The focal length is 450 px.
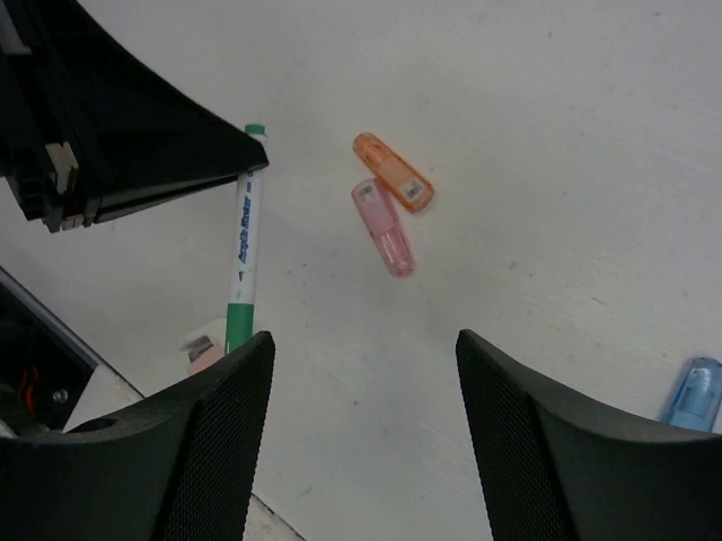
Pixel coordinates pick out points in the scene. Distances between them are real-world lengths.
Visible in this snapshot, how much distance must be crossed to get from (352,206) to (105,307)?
28.0 centimetres

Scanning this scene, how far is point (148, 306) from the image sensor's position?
16.97 inches

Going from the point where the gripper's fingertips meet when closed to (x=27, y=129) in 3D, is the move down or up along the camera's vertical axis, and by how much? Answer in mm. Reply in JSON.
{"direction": "up", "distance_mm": 65}

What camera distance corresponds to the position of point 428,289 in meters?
0.346

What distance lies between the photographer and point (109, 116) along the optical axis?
0.172 metres

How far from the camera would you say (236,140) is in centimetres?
20.9

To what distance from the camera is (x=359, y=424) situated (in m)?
0.347

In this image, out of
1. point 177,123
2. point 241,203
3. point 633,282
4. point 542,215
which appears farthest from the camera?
point 542,215

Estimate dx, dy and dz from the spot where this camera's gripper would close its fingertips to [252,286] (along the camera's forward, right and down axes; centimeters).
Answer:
(6.2, -5.5, -1.3)

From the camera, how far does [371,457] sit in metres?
0.340

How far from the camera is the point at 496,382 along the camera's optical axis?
107mm

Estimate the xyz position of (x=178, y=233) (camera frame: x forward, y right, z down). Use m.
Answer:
(0.432, -0.187, -0.043)

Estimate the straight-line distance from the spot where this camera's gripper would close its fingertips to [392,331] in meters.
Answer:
0.203

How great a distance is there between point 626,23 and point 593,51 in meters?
0.029

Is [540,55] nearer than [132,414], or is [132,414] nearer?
[132,414]

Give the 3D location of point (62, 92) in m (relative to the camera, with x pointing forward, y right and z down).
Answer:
(0.152, -0.107, -0.064)

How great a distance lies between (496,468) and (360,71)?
1.212ft

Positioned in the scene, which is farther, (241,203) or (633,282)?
(633,282)

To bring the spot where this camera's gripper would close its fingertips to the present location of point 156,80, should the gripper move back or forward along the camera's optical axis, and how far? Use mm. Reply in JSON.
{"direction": "forward", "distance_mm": 34}

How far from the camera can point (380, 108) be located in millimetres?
382

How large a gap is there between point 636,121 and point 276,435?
0.367m

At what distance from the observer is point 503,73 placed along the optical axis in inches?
13.85

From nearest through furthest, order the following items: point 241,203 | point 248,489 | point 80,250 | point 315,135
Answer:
point 248,489
point 241,203
point 315,135
point 80,250

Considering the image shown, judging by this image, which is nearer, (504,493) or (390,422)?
(504,493)

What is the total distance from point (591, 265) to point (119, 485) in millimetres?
318

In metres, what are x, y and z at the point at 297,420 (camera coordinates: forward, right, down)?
(0.364, -0.060, 0.118)

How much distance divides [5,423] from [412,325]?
43.7 cm
